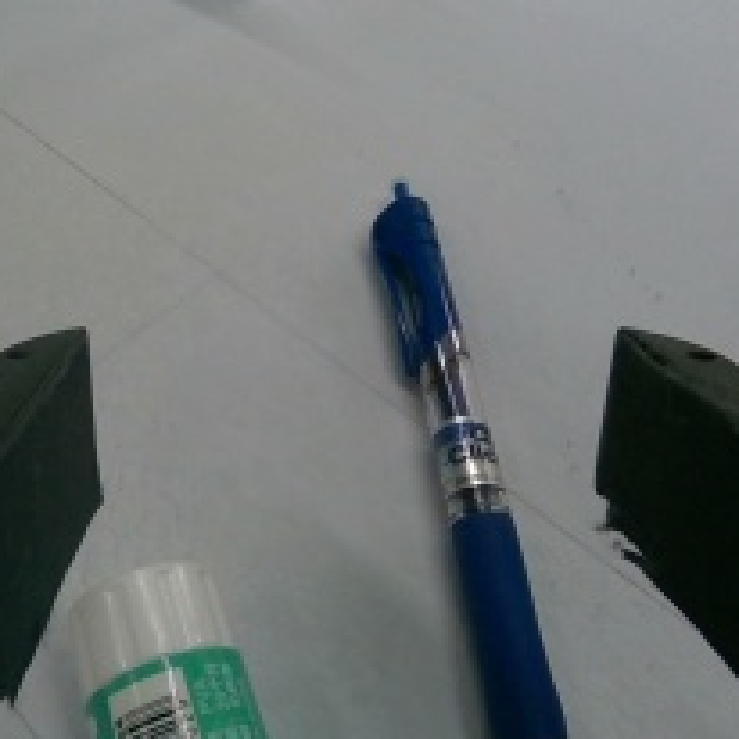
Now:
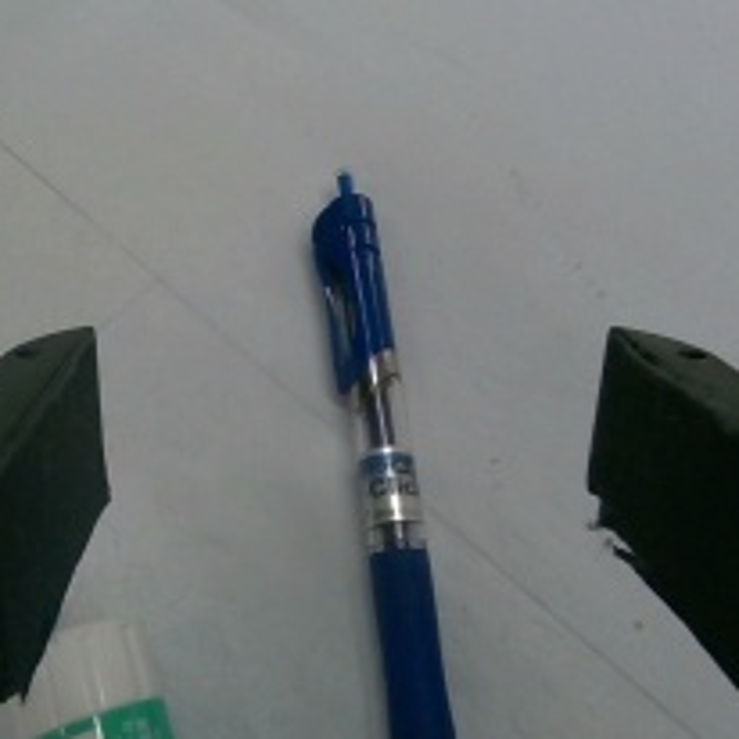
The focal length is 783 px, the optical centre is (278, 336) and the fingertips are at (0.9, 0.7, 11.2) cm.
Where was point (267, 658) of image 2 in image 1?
[344, 632]
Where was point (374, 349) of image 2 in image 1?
[442, 332]
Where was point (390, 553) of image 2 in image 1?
[472, 519]
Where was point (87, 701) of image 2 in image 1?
[160, 643]
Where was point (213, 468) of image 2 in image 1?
[279, 445]
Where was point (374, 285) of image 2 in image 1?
[437, 275]
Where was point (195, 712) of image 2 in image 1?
[266, 687]
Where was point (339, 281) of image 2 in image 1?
[400, 274]
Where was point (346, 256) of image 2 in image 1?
[407, 250]
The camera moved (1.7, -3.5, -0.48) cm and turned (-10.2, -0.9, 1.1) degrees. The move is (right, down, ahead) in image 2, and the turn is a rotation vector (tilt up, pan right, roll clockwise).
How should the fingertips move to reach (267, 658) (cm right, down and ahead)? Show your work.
In image 1: (344, 632)
Lens distortion: small
Corrected for the turn = (344, 632) rotated by (10.2, 0.9, -1.1) degrees = (357, 480)
Shift in y = 480 - 658 = -178 px
Pixels from centre = 480 - 336 = 144 px
Depth = (focal length × move down - pixels from centre × move ahead) / shift = (783 × (-3.5) - 144 × (-0.48)) / (-178) = (-2740.5 - (-69.12)) / (-178) = -2671.38 / (-178) = 15.0 cm
Right of the camera = (x - centre x) × depth / focal length = (267 - 278) × 15.0 / 783 = -0.2 cm
Down from the camera = (y - centre y) × depth / focal length = (658 - 336) × 15.0 / 783 = 6.2 cm
Offset = (right, down, depth) - fingertips = (-0.2, 6.2, 15.0) - (0.9, 0.7, 11.2) = (-1.1, 5.5, 3.8) cm
Between the fingers? no
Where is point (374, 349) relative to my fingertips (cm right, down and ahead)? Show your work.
In image 1: (442, 332)
Lens distortion: small
Corrected for the turn = (442, 332) rotated by (10.2, 0.9, -1.1) degrees = (456, 187)
Shift in y = 187 - 349 = -162 px
Pixels from centre = 187 - 336 = -149 px
Depth = (focal length × move down - pixels from centre × move ahead) / shift = (783 × (-3.5) - (-149) × (-0.48)) / (-162) = (-2740.5 - 71.52) / (-162) = -2812.02 / (-162) = 17.4 cm
Right of the camera = (x - centre x) × depth / focal length = (374 - 278) × 17.4 / 783 = 2.1 cm
Down from the camera = (y - centre y) × depth / focal length = (349 - 336) × 17.4 / 783 = 0.3 cm
Offset = (right, down, depth) - fingertips = (2.1, 0.3, 17.4) - (0.9, 0.7, 11.2) = (1.2, -0.4, 6.2) cm
Between the fingers? no
